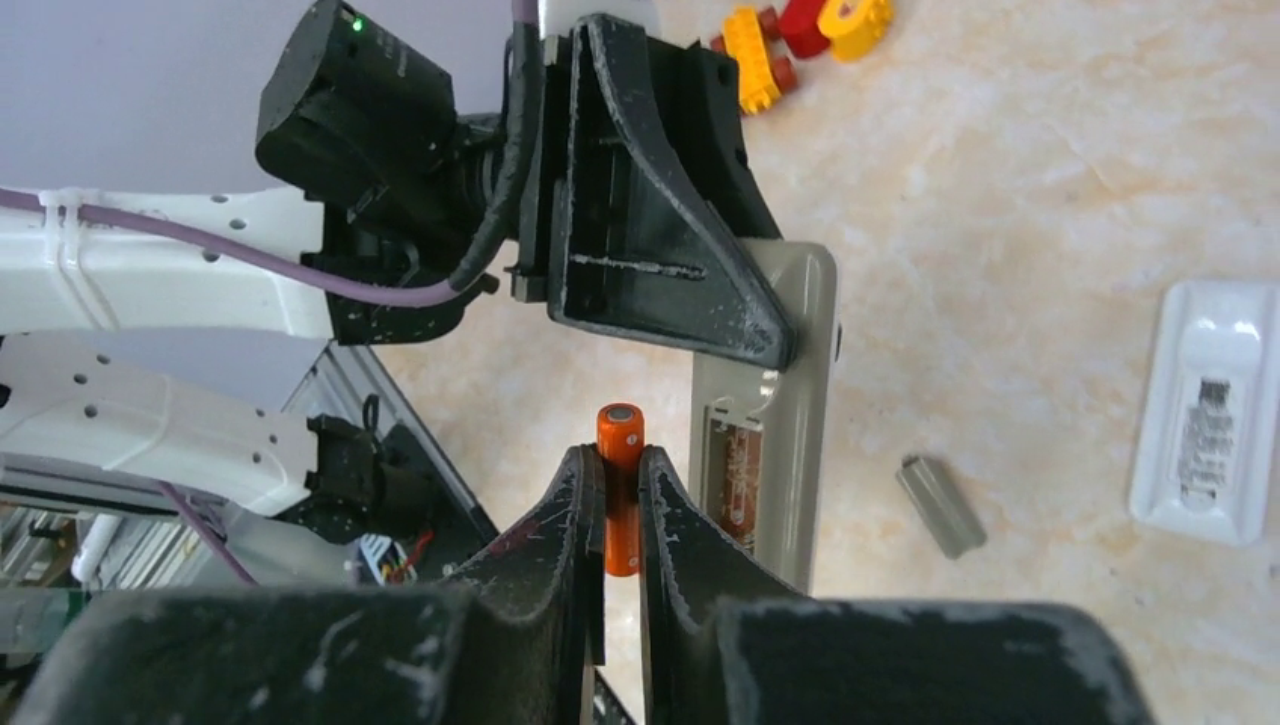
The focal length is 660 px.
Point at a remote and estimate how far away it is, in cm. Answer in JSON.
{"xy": [790, 379], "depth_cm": 20.0}
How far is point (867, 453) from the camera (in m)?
0.414
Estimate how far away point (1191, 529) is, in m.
0.303
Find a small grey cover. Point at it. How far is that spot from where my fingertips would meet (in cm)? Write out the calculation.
Where the fingertips would meet: at (622, 457), depth ≈ 14.9 cm
Small grey cover: at (939, 509), depth ≈ 37.9 cm
Forward = object depth - fingertip depth = 37.9 - 14.9 = 23.0 cm
Right of the fingertips ≈ 17.8 cm
Down from the fingertips ≈ 6.3 cm
Total distance = √(forward² + right² + down²) = √(23.0² + 17.8² + 6.3²) = 29.8 cm
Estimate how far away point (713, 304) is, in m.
0.198
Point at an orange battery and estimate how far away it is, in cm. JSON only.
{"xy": [619, 438], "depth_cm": 13.5}
